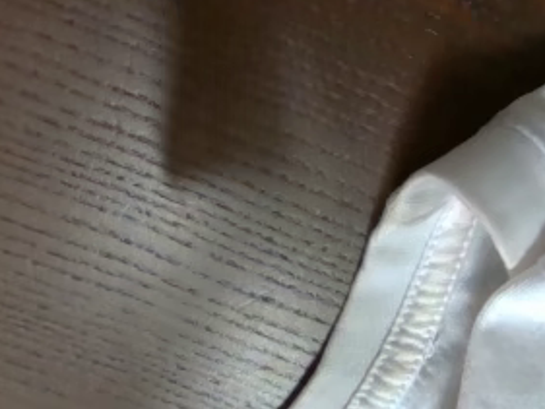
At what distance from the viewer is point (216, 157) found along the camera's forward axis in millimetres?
138

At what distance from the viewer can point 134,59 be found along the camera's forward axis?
13.2 centimetres

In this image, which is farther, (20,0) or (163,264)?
(163,264)

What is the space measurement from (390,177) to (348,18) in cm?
3.4

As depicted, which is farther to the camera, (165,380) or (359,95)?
(165,380)

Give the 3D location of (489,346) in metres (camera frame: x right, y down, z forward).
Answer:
(0.042, 0.028, 0.120)

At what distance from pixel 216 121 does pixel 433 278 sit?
0.06 metres

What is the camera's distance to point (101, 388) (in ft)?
0.55

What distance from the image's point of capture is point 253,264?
5.82 inches

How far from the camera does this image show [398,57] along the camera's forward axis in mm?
126

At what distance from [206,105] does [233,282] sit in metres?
0.04

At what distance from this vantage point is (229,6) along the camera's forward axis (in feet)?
0.41

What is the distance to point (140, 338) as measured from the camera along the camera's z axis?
159mm

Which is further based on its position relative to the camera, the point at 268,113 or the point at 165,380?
the point at 165,380

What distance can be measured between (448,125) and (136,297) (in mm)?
84

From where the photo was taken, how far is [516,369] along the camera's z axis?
0.394 ft

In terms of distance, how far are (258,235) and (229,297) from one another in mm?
19

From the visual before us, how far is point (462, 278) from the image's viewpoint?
13.7 centimetres

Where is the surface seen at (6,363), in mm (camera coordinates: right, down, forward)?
(-71, 42, 166)

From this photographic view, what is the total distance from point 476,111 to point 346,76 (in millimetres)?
28

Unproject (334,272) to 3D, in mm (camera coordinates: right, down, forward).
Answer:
(15, 16, 147)
